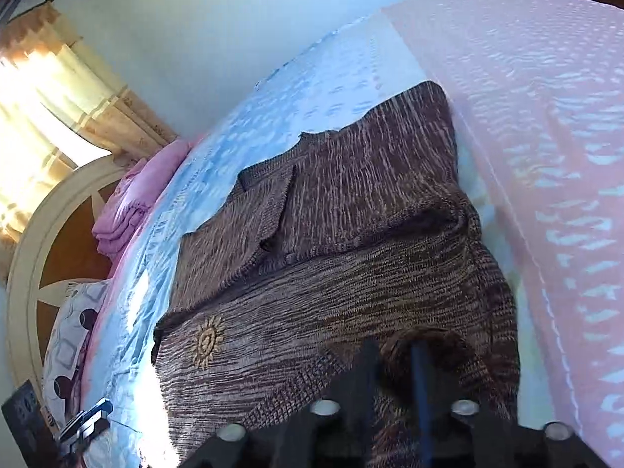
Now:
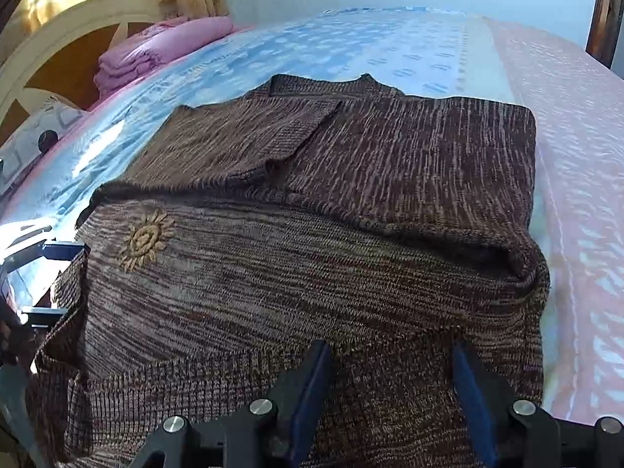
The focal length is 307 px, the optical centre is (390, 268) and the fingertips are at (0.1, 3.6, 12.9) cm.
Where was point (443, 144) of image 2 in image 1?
[373, 155]
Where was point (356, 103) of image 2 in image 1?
[305, 161]
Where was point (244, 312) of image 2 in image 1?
[289, 349]
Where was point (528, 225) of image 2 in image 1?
[454, 177]
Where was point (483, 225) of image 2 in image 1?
[412, 200]
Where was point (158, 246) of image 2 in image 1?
[218, 340]
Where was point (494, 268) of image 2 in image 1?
[437, 226]
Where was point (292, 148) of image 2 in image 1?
[275, 223]
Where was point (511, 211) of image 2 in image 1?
[431, 176]
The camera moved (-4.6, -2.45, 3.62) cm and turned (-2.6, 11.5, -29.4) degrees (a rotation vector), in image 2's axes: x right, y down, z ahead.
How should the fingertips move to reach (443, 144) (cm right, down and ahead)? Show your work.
Same point in image 1: (373, 155)
Lens distortion: small
Corrected for the turn = (373, 155) rotated by (2.6, -11.5, 29.4) degrees = (376, 129)
Shift in x = 376 - 443 = -67 px
Pixels from centre = 376 - 390 = -14 px
Depth = (focal length * move right - pixels from centre * move ahead) / shift = (307 * (-4.6) - (-14) * 3.62) / (-67) = (-1412.2 - (-50.68)) / (-67) = -1361.52 / (-67) = 20.3 cm
Right of the camera ≈ 3.8 cm
Down from the camera ≈ -8.9 cm
From the fingertips = (right, down, depth) - fingertips = (3.8, -8.9, 20.3) - (0.1, 3.6, 12.9) = (3.7, -12.5, 7.4) cm
Would the fingertips close on that exact spot? no
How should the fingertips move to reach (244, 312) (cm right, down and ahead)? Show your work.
Same point in image 1: (289, 349)
Lens distortion: noticeable, but triangulation still works here
Corrected for the turn = (289, 349) rotated by (2.6, -11.5, 29.4) degrees = (191, 260)
Shift in x = 191 - 244 = -53 px
Pixels from centre = 191 - 390 = -199 px
Depth = (focal length * move right - pixels from centre * move ahead) / shift = (307 * (-4.6) - (-199) * 3.62) / (-53) = (-1412.2 - (-720.38)) / (-53) = -691.82 / (-53) = 13.1 cm
Right of the camera ≈ -6.9 cm
Down from the camera ≈ 2.0 cm
From the fingertips = (right, down, depth) - fingertips = (-6.9, 2.0, 13.1) - (0.1, 3.6, 12.9) = (-7.0, -1.6, 0.2) cm
Would the fingertips close on that exact spot? no
